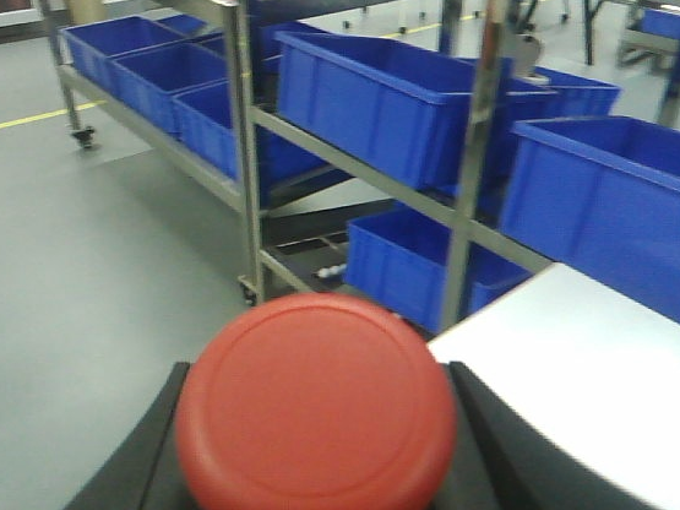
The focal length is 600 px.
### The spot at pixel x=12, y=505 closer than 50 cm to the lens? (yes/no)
no

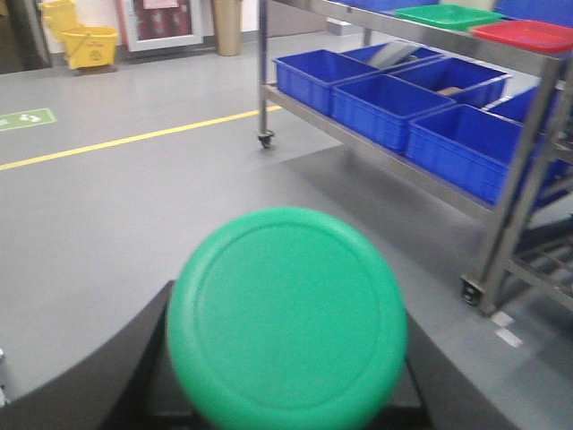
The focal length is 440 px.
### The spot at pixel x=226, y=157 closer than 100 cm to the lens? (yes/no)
no

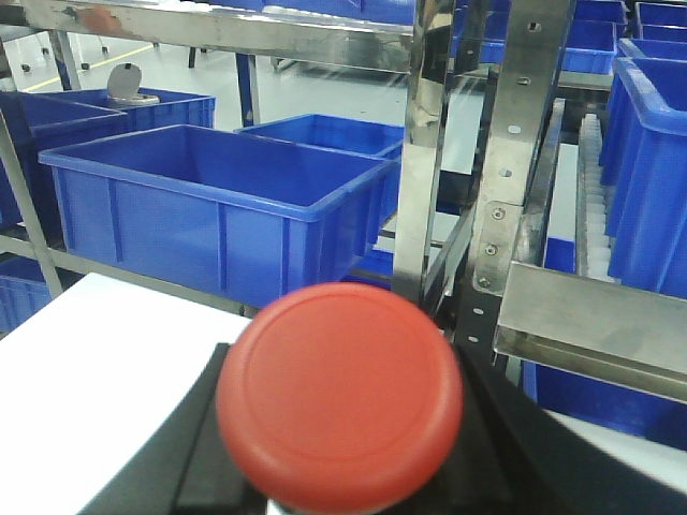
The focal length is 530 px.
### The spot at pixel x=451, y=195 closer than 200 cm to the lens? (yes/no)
yes

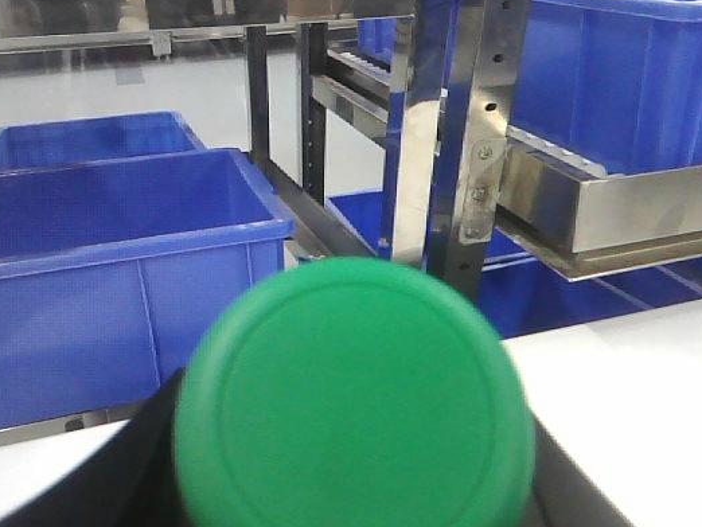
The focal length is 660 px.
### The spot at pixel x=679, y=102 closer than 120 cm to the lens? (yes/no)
yes

